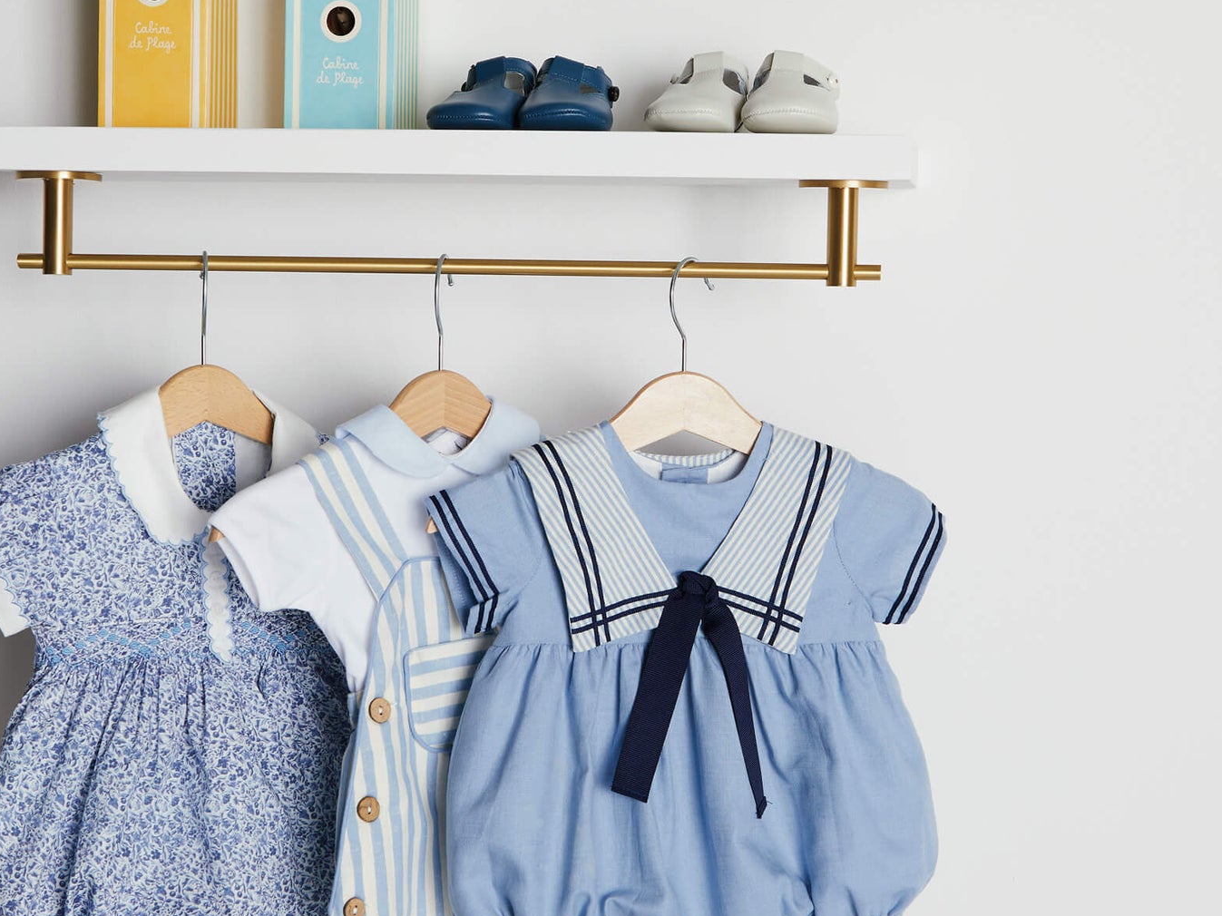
camera depth of the yellow beach hut ornament near <168, 18>: 1.3 m.
the short puff sleeve near <889, 542> long side: 0.1 m.
